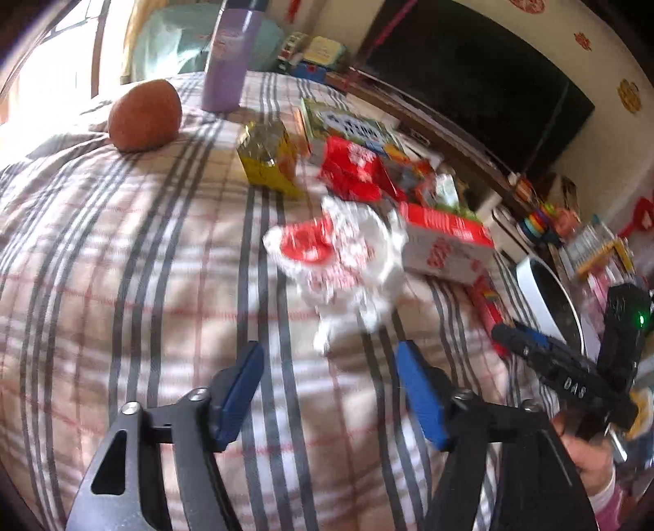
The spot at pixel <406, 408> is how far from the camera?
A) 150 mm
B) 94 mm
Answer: A
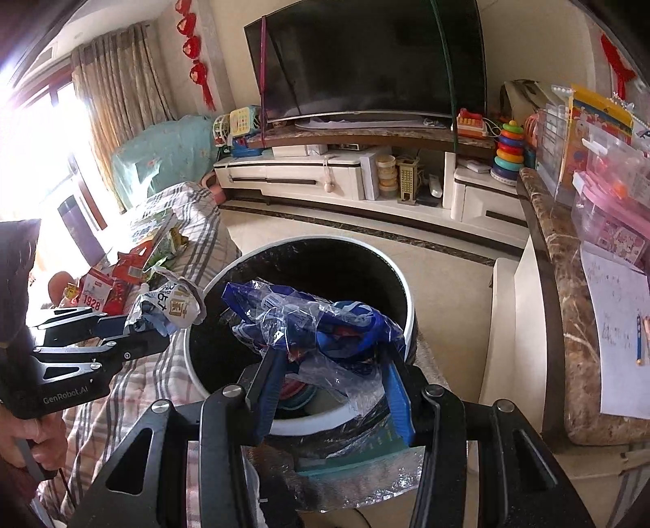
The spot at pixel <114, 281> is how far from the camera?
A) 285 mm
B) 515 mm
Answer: A
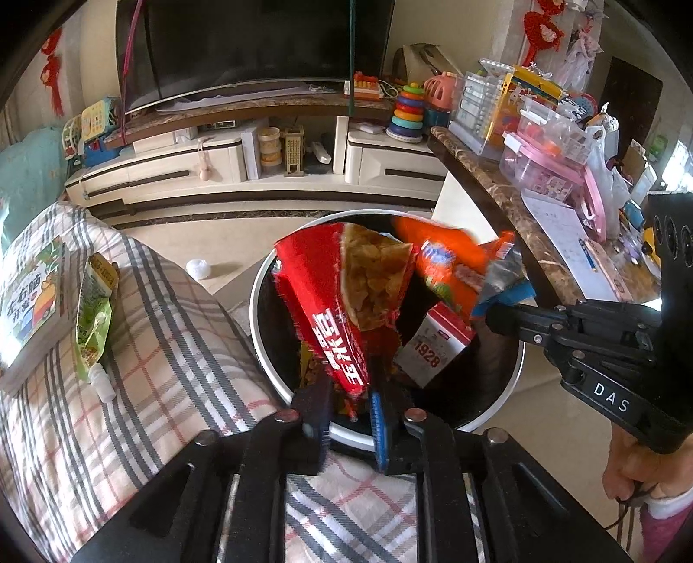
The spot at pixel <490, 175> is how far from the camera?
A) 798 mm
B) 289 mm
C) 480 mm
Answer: C
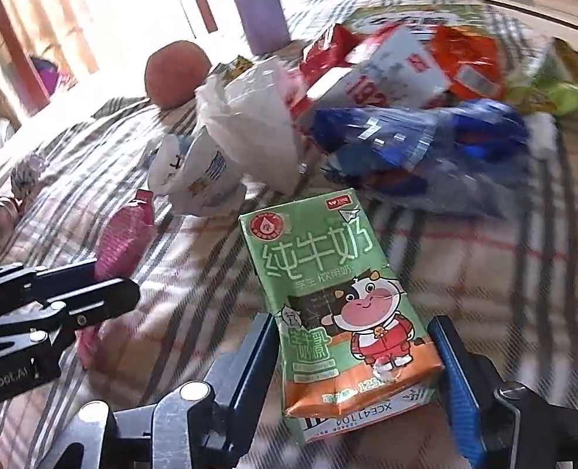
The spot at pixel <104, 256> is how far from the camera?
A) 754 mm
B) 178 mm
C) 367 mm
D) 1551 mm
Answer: B
